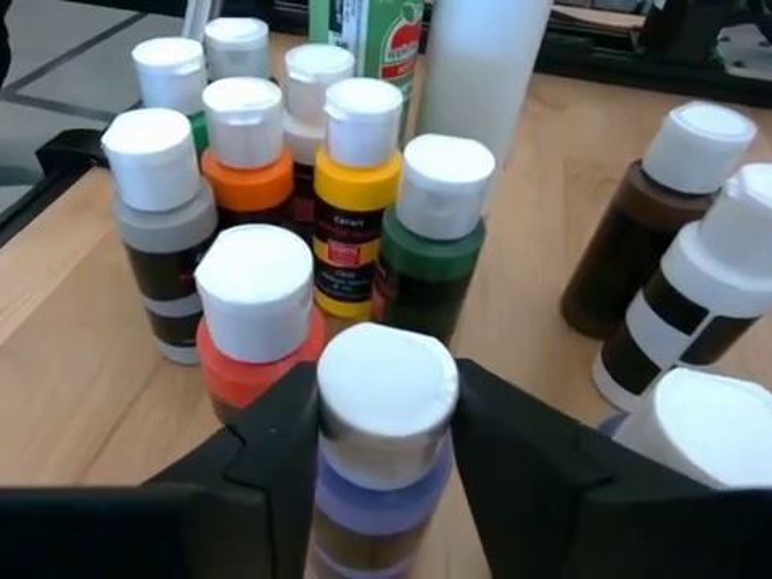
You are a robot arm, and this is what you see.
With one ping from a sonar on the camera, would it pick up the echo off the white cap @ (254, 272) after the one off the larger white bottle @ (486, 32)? no
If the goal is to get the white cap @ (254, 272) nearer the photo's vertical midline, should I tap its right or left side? left
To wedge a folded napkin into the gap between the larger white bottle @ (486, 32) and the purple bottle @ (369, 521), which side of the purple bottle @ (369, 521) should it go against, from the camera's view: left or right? right
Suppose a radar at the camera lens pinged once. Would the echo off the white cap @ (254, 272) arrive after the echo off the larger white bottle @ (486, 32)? no
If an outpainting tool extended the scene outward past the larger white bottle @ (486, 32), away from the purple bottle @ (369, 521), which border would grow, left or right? right
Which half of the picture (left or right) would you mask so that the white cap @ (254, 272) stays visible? right
